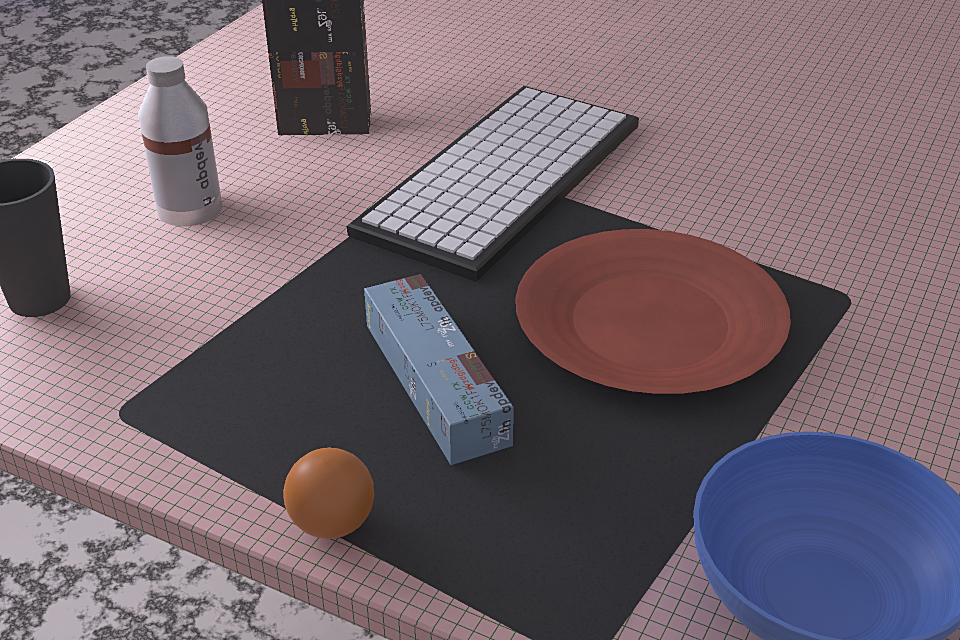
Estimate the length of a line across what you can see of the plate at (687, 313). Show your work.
Physical size ≈ 20.7 cm
Edges: (516, 297), (789, 324)
Size in pixels = √((789 − 516)² + (324 − 297)²) = 274 px
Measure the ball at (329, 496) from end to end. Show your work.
Physical size ≈ 5.5 cm
Edges: (329, 448), (329, 538)
Size in pixels = 538 − 448 = 90 px
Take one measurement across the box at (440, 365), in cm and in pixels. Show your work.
Physical size ≈ 5.6 cm
Edges: (405, 387), (471, 347)
Size in pixels = √((471 − 405)² + (387 − 347)²) = 77 px
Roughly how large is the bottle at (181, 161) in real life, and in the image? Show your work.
Physical size ≈ 14.6 cm
Edges: (162, 57), (193, 225)
Size in pixels = √((193 − 162)² + (225 − 57)²) = 171 px
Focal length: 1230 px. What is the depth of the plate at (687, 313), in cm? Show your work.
Distance from the camera = focal length × physical size / size in pixels = 1230 × 20.7 / 274 = 92.9 cm
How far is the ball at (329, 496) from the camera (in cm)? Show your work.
Distance from the camera = focal length × physical size / size in pixels = 1230 × 5.5 / 90 = 75.2 cm
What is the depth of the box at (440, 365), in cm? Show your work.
Distance from the camera = focal length × physical size / size in pixels = 1230 × 5.6 / 77 = 89.5 cm
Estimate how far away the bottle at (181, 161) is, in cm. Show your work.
Distance from the camera = focal length × physical size / size in pixels = 1230 × 14.6 / 171 = 105.0 cm
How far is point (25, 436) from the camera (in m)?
0.858
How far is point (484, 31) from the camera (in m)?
1.382
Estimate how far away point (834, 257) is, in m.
1.026
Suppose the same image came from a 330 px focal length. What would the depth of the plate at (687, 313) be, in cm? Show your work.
Distance from the camera = focal length × physical size / size in pixels = 330 × 20.7 / 274 = 24.9 cm
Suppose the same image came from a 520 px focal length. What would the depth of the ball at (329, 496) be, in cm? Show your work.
Distance from the camera = focal length × physical size / size in pixels = 520 × 5.5 / 90 = 31.8 cm
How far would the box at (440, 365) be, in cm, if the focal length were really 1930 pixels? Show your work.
Distance from the camera = focal length × physical size / size in pixels = 1930 × 5.6 / 77 = 140.4 cm
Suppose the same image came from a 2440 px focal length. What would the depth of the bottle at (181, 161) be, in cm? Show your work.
Distance from the camera = focal length × physical size / size in pixels = 2440 × 14.6 / 171 = 208.3 cm
